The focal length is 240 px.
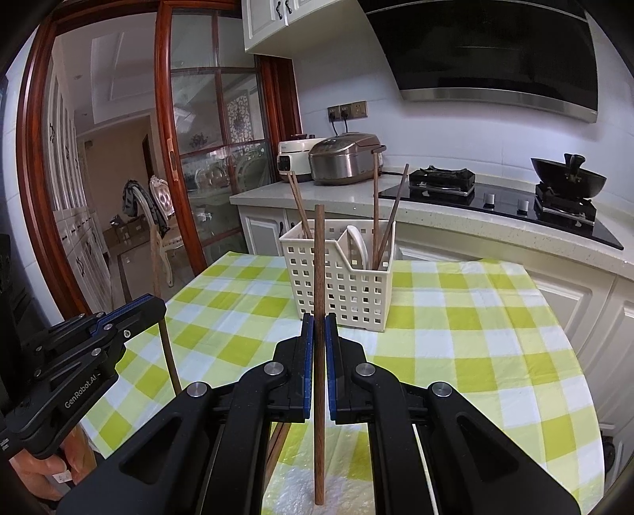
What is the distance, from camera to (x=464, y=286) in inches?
16.15

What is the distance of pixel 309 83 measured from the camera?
3.945 ft

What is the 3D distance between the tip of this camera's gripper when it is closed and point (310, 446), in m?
0.17

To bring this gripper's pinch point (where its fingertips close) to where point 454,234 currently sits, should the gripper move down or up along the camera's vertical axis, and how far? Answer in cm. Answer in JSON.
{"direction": "up", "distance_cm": 10.3}

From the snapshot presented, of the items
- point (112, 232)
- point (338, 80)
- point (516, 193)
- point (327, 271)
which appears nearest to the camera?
point (327, 271)

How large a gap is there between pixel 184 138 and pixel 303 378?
4.386 feet

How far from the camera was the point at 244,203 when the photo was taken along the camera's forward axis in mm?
1089

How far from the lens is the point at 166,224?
2185 millimetres

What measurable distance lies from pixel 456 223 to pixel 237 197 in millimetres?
957

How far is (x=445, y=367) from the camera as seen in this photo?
26.6 centimetres

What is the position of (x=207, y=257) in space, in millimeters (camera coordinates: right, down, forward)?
(-630, -27, 1289)

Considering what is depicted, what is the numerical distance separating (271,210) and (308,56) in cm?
105.3

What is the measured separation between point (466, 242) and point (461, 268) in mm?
92

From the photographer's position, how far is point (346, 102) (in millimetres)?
1125

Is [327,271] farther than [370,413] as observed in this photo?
Yes

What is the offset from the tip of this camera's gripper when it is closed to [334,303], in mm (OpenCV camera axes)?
(21, 23, 220)

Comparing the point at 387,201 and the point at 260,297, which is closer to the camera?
the point at 260,297

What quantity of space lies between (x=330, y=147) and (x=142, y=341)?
0.90m

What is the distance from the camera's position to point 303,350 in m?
0.09

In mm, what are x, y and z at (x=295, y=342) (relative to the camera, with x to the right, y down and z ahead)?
(-10, 33, 97)

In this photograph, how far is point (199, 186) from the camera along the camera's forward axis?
115.9cm

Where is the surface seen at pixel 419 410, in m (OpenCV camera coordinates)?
(0.033, 0.049, 0.065)

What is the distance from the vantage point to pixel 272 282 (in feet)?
1.72

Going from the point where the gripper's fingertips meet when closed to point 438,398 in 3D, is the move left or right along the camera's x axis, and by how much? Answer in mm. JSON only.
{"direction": "right", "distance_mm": 37}

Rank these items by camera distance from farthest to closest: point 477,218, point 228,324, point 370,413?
point 477,218 → point 228,324 → point 370,413

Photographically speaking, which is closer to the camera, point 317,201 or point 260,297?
point 260,297

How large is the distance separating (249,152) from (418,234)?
118.1cm
